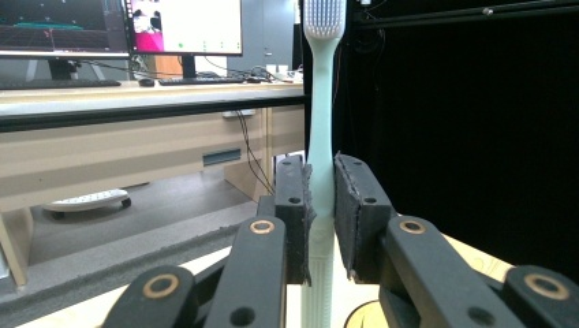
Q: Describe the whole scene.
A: A black two-jawed gripper is holding a pale green toothbrush upright, with its bristles at the top. Behind it on the left is a desk with screens and cables, while the right side is mostly covered by a dark black backdrop.
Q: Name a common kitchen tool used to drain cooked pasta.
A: A colander
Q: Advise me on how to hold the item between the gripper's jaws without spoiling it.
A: Grip it gently by the handle and keep the jaws away from the bristles so they stay clean.
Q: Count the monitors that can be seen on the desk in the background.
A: There are two monitors on the desk.
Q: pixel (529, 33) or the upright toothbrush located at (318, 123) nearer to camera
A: The upright toothbrush located at (318, 123).
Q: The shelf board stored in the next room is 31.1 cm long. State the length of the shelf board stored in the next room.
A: The shelf board is 31.1 cm long.
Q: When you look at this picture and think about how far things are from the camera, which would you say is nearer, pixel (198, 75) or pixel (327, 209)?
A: Pixel (327, 209).
